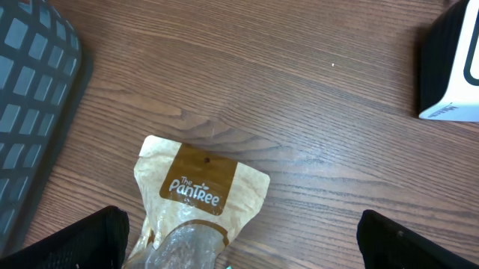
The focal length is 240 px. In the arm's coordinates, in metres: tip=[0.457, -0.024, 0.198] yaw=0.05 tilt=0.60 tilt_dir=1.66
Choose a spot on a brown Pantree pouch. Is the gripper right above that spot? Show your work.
Brown Pantree pouch: pixel (203, 190)
Going straight down, the gripper lands at: (243, 188)
Error right in the image ≈ -0.040 m
Error up in the image ≈ -0.001 m
Image right, in the arm's axes = (cos(yaw), sin(yaw)) = (cos(0.05), sin(0.05)) = (0.999, 0.050)
Image up, in the arm's axes = (-sin(yaw), cos(yaw)) = (-0.050, 0.999)
Move = error right × image right + error up × image up = -0.040 × (0.999, 0.050) + (-0.001) × (-0.050, 0.999) = (-0.040, -0.003) m
Goal = tip + move = (0.457, -0.024) + (-0.040, -0.003) = (0.417, -0.027) m
Distance to move = √((-0.040)² + (-0.003)²) = 0.040 m
Lined up (within 0.02 m)? 0.040 ≥ 0.02, so no
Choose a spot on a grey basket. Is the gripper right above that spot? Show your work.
Grey basket: pixel (40, 49)
Going straight down, the gripper lands at: (243, 188)
Error right in the image ≈ -0.189 m
Error up in the image ≈ 0.131 m
Image right, in the arm's axes = (cos(yaw), sin(yaw)) = (cos(0.05), sin(0.05)) = (0.999, 0.050)
Image up, in the arm's axes = (-sin(yaw), cos(yaw)) = (-0.050, 0.999)
Move = error right × image right + error up × image up = -0.189 × (0.999, 0.050) + 0.131 × (-0.050, 0.999) = (-0.195, 0.121) m
Goal = tip + move = (0.457, -0.024) + (-0.195, 0.121) = (0.262, 0.097) m
Distance to move = √((-0.195)² + 0.121²) = 0.229 m
Lined up (within 0.02 m)? 0.229 ≥ 0.02, so no
